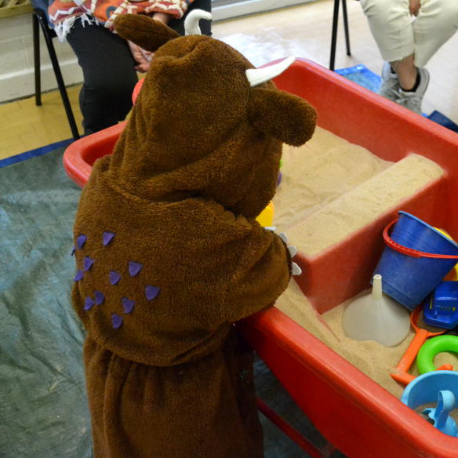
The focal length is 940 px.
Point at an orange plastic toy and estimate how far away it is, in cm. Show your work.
Position in the image: (413, 350)
Edges: (402, 383), (423, 306)
Span in pixels = sqrt((423 - 402)^2 + (383 - 306)^2) = 80 px
Physical span ≈ 14.0 cm
Depth = focal length * physical span / span in pixels = 940 * 14.0 / 80 = 164.5 cm
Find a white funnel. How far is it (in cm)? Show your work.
Position in the image: (376, 318)
Edges: (345, 308), (409, 328)
Span in pixels = sqrt((409 - 345)^2 + (328 - 308)^2) = 67 px
Physical span ≈ 12.1 cm
Depth = focal length * physical span / span in pixels = 940 * 12.1 / 67 = 169.8 cm
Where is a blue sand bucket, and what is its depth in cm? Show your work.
Position in the image: (415, 259)
Edges: (399, 302), (428, 224)
Span in pixels = sqrt((428 - 399)^2 + (302 - 224)^2) = 83 px
Physical span ≈ 14.8 cm
Depth = focal length * physical span / span in pixels = 940 * 14.8 / 83 = 167.6 cm
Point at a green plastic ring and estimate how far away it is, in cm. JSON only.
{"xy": [448, 347], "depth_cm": 167.6}
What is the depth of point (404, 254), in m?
1.676
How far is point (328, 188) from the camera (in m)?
1.976
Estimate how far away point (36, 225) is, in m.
2.147
